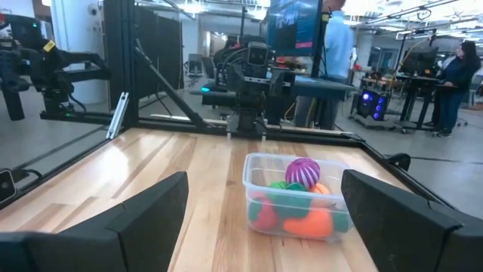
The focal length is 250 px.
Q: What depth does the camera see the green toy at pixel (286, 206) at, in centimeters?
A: 33.1
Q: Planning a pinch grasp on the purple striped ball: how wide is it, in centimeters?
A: 4.9
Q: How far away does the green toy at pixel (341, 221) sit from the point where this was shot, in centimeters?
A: 33.4
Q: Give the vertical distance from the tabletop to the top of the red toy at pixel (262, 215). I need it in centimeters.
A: 6.7
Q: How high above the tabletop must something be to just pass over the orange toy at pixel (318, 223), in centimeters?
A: 5.8
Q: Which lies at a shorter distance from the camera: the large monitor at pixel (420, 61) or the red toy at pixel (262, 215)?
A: red toy
